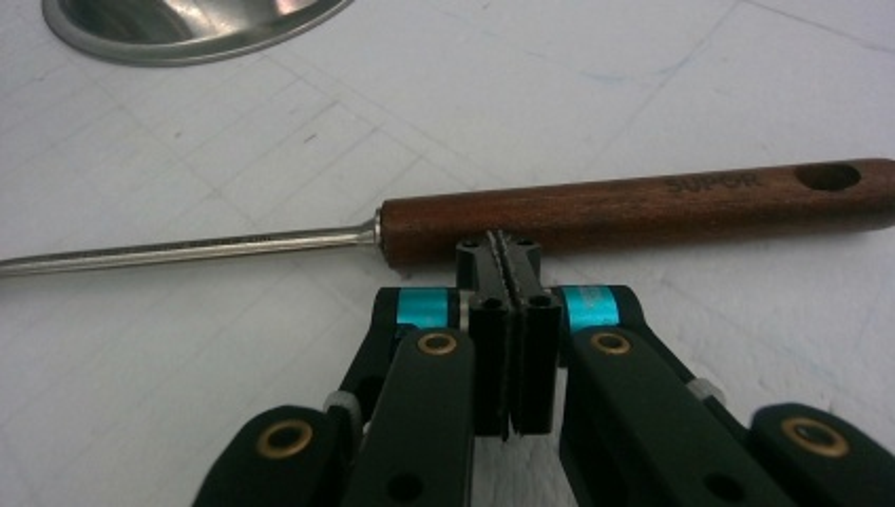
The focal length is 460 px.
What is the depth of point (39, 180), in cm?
14.0
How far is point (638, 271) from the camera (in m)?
0.115
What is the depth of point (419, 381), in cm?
6.1
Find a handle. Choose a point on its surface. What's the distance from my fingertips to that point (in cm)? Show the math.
Where the fingertips would meet: pixel (483, 279), depth ~ 11.2 cm
Handle: pixel (830, 195), depth ~ 10.8 cm
Ahead = object depth - fingertip depth = 10.8 - 11.2 = -0.4 cm
Right of the fingertips ~ 8.3 cm
Down from the fingertips ~ -2.0 cm
Total distance = sqrt(ahead**2 + right**2 + down**2) = sqrt((-0.4)**2 + 8.3**2 + (-2.0)**2) = 8.5 cm
